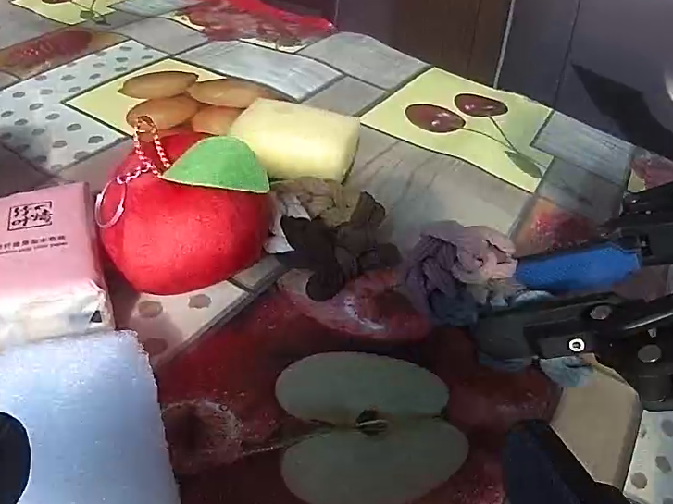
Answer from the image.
If this scene were split into depth-ordered layers for compositing, would the layer for the white foam block at pixel column 78, row 468 sit below the layer for the yellow sponge at pixel column 300, row 140?
no
If a vertical crop line were drawn between the red plush apple at pixel column 184, row 223 and the yellow sponge at pixel column 300, row 140, which side, left or right, should you keep to retain the yellow sponge at pixel column 300, row 140?
right
From the middle of the image, which direction, right or left, should a sideways sweep go so that it meets the white foam block at pixel column 78, row 468 on its way to the border?
left
If a text caption were centered exactly between the yellow sponge at pixel column 300, row 140 and the pink tissue pack at pixel column 36, row 264, on which side of the caption would the yellow sponge at pixel column 300, row 140 be: right or left?
right
Which half of the photo would a careless crop have to discard to lose the pink tissue pack at pixel column 36, row 264, left or right?
left
If a level laser beam moves upward across the image from its bottom, which of the pink tissue pack at pixel column 36, row 264 or the yellow sponge at pixel column 300, row 140 does it cross first?
the pink tissue pack
